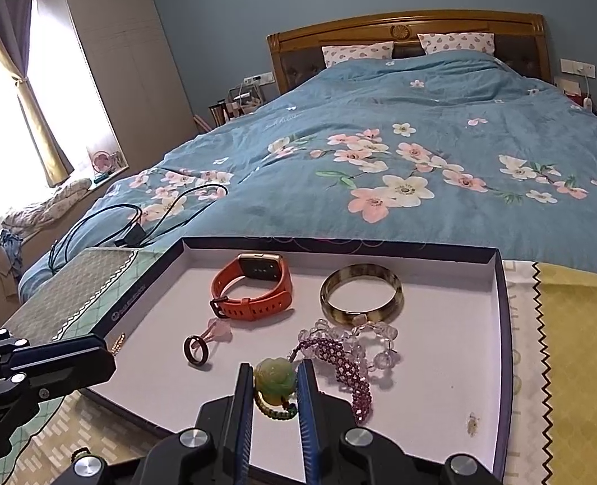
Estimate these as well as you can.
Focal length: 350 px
Measure how much further back the surface at column 510, row 47 is relative to the surface at column 347, row 170. In feet, please. Format: JSON
=> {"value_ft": 2.8}
Measure how much further back the surface at column 485, row 89 is relative to the surface at column 314, row 314. In feet, please. Format: JSON
=> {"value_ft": 3.3}
Measure how much further back the surface at column 232, row 50 is relative to the surface at column 407, row 51. In feet, please. Format: JSON
=> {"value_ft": 1.9}
From this vantage point, how far off is the surface at column 66, row 430, in feet? Format: JSON
=> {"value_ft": 0.6}
Taking depth into account, what's the distance between the surface at column 314, row 314 and the surface at column 347, row 170, in feet? Format: JSON
=> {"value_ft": 1.3}
